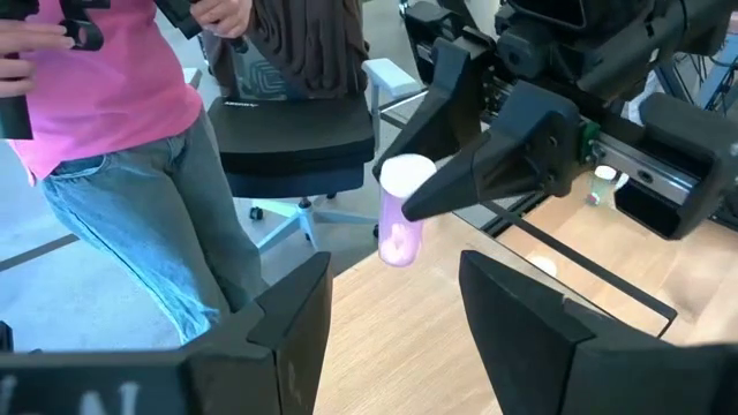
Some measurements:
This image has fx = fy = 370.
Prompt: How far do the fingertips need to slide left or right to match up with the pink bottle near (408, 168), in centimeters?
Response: About 1.0 centimeters to the right.

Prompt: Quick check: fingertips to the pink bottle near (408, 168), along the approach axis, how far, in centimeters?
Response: 7.7 centimeters along the approach axis.

